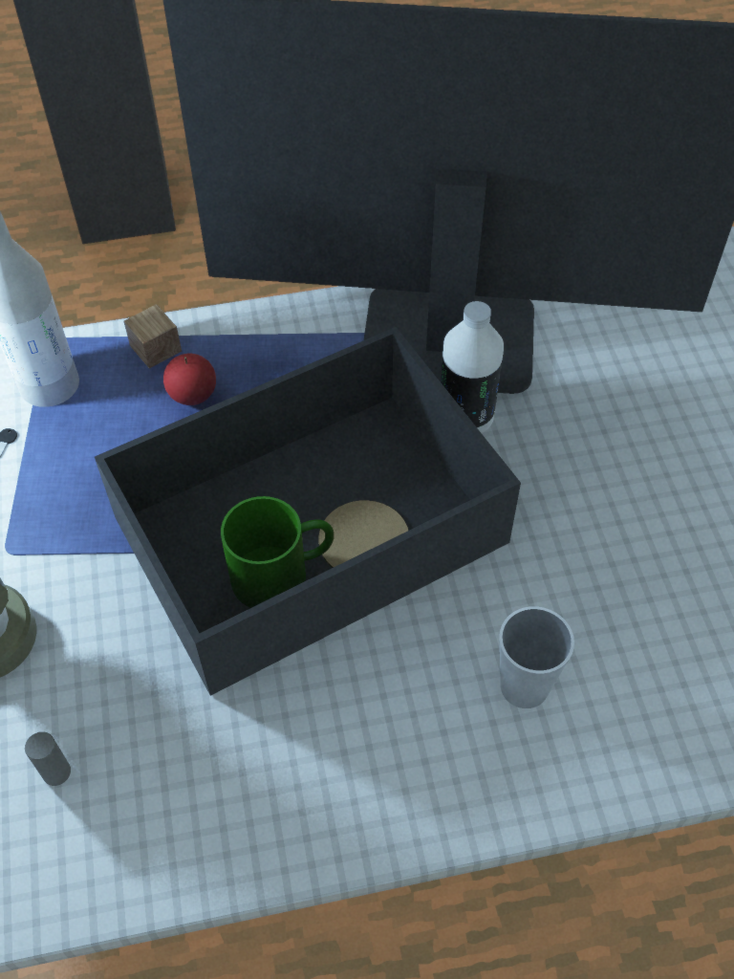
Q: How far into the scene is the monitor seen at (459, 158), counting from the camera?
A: 122 cm
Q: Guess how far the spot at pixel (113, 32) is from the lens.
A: 240 cm
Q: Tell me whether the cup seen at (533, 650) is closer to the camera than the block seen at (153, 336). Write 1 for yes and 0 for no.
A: 1
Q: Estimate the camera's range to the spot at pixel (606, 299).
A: 137 cm
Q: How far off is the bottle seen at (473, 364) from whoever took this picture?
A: 127 cm
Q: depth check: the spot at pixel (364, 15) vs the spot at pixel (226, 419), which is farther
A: the spot at pixel (226, 419)
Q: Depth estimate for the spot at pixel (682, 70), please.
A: 110 cm
